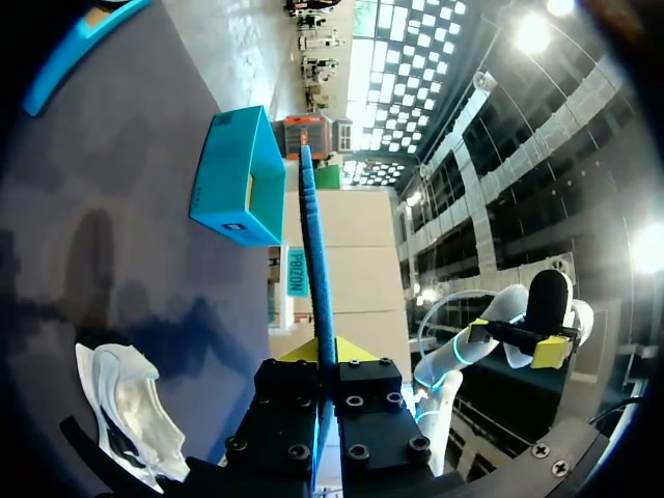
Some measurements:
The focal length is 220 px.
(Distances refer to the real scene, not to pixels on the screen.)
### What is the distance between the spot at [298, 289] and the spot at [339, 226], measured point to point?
approx. 1.15 m

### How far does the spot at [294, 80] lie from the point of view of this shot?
approx. 4.79 m

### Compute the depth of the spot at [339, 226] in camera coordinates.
approx. 2.69 m

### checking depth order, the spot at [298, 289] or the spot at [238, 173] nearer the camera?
the spot at [238, 173]

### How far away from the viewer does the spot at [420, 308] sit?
approx. 7.87 m

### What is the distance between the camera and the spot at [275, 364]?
approx. 0.09 m

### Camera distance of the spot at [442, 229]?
approx. 6.89 m

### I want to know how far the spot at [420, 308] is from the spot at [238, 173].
approx. 8.64 m

